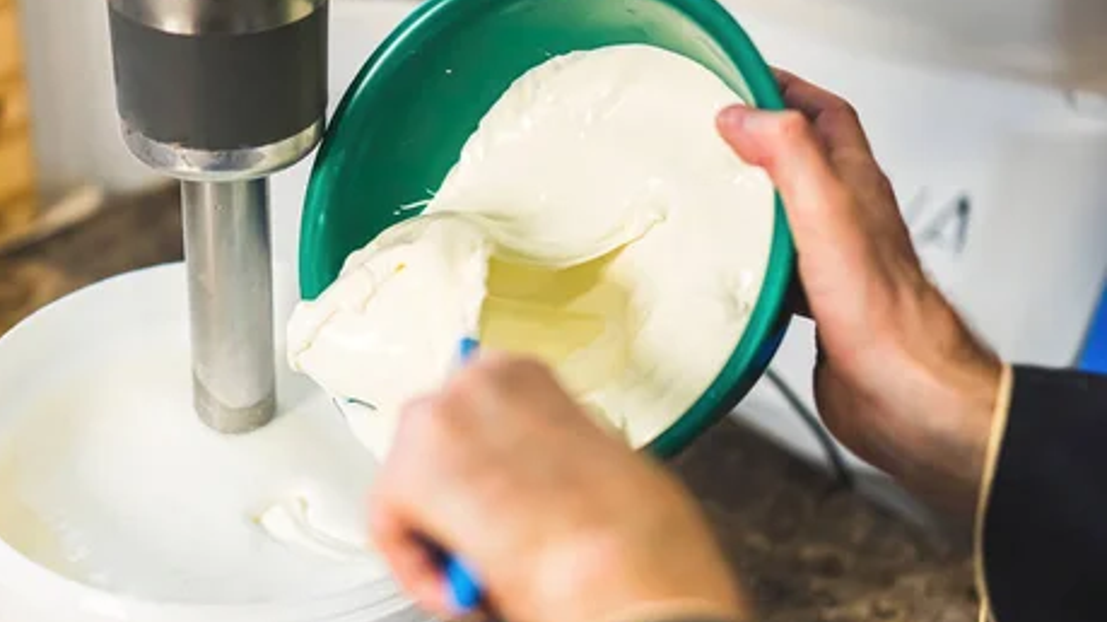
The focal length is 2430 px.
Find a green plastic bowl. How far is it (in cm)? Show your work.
Pixel: (478, 71)
Edges: (348, 95), (782, 104)
Size in pixels = sqrt((782 - 348)^2 + (104 - 95)^2) = 434 px
Actual size: about 21.2 cm
Distance = focal length * actual size / size in pixels = 2430 * 21.2 / 434 = 118.7 cm
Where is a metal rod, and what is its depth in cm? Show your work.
Pixel: (230, 304)
Edges: (225, 184), (237, 432)
Size in pixels = sqrt((237 - 225)^2 + (432 - 184)^2) = 248 px
Actual size: about 12.1 cm
Distance = focal length * actual size / size in pixels = 2430 * 12.1 / 248 = 118.6 cm
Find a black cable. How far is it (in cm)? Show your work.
Pixel: (816, 430)
Edges: (770, 370), (854, 485)
Size in pixels = sqrt((854 - 770)^2 + (485 - 370)^2) = 142 px
Actual size: about 9.1 cm
Distance = focal length * actual size / size in pixels = 2430 * 9.1 / 142 = 155.7 cm
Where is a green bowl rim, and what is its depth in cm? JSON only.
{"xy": [734, 49], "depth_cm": 109.3}
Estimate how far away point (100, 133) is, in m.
1.783
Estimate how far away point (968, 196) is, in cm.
149.6
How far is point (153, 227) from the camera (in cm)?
178.6
